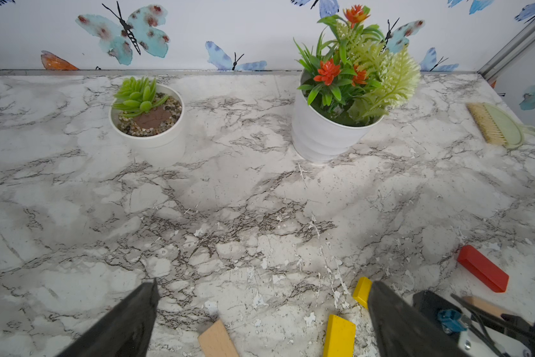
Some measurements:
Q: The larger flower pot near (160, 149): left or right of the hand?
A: left
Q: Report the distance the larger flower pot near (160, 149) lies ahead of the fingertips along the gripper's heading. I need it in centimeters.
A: 21.5 cm
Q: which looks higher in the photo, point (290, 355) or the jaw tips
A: the jaw tips
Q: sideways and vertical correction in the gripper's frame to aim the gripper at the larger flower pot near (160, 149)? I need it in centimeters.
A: left 13.6 cm, down 2.5 cm
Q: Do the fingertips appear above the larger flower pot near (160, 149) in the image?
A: no
